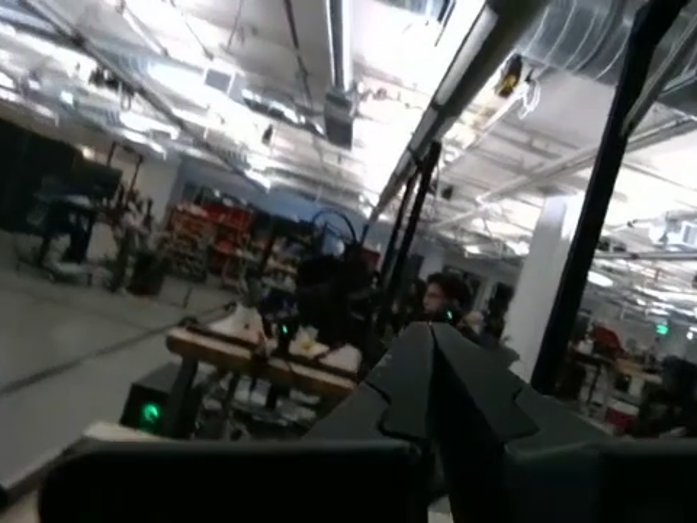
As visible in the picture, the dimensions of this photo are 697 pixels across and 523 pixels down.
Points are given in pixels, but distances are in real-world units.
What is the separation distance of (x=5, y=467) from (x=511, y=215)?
187.36 inches

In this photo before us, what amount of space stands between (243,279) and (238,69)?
7.497 ft

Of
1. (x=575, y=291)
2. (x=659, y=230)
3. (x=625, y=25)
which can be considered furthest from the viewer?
(x=659, y=230)

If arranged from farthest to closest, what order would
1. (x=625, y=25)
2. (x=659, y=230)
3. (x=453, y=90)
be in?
(x=659, y=230) → (x=453, y=90) → (x=625, y=25)

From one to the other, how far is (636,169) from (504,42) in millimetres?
2674

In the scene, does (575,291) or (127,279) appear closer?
(575,291)

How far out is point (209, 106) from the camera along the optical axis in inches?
218.04

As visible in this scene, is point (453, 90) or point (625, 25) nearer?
point (625, 25)

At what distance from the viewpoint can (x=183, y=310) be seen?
18.013 ft

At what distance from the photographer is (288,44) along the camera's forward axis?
4.41m

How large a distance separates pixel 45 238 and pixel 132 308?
1.17 m

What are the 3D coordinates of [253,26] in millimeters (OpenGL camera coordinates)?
(-845, 2109, -4333)

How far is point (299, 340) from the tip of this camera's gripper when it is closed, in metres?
2.15

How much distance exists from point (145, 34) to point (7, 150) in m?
1.86

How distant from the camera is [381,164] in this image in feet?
17.77

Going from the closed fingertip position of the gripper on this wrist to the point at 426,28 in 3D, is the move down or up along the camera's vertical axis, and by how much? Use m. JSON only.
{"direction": "up", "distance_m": 1.498}

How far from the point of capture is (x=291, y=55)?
4586 mm

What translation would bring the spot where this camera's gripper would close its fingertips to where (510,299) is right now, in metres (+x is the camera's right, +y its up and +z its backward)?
(1.690, -0.387, -4.715)

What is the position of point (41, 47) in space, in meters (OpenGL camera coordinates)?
(-3.176, 2.228, -5.212)

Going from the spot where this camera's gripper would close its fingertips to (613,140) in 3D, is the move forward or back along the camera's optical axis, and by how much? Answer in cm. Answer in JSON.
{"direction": "forward", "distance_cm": 65.8}

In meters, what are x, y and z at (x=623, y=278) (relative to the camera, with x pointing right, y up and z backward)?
(3.068, -0.186, -4.952)

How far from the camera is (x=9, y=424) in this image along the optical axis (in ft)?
8.42

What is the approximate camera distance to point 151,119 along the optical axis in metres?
5.56

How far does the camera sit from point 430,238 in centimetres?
539.2

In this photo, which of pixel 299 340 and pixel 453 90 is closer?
pixel 299 340

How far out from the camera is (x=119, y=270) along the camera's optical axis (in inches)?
217.53

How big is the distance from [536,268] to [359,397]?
5022mm
